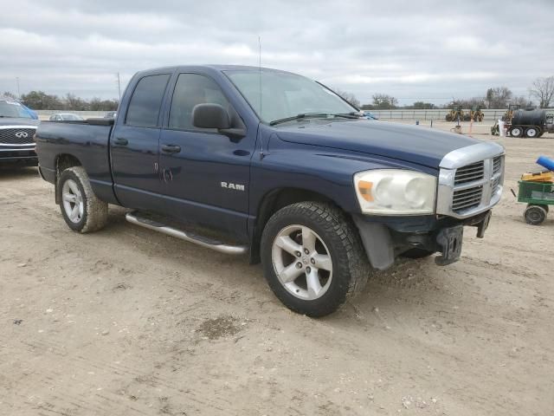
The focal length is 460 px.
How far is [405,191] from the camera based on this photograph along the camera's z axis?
118 inches

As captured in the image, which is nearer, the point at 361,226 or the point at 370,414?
the point at 370,414

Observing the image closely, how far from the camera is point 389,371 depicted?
9.55ft

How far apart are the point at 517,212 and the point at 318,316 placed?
4.94 meters

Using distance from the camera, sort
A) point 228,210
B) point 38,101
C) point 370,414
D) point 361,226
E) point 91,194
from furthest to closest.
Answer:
point 38,101 → point 91,194 → point 228,210 → point 361,226 → point 370,414

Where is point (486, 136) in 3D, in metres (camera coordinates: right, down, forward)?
(12.81, -4.36, 28.36)

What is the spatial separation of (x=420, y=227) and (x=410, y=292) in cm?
114

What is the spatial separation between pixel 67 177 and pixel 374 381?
4.52 m

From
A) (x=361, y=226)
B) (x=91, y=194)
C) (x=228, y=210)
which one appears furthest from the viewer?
(x=91, y=194)

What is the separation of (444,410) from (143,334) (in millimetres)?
2052

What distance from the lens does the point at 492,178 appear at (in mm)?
3564

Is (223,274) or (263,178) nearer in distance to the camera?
(263,178)

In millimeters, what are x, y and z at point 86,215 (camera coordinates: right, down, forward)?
(-2262, 88, 5531)

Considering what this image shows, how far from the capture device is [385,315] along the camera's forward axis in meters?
3.65

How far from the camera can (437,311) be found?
12.3ft

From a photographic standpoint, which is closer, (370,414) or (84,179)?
(370,414)

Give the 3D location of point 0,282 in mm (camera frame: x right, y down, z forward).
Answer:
(-2548, 682, 4281)

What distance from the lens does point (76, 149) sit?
5496mm

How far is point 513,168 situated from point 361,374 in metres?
11.4

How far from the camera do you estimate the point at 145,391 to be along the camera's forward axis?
270 cm

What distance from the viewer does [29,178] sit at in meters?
10.3

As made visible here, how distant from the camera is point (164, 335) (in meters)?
3.33

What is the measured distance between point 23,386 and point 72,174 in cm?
337
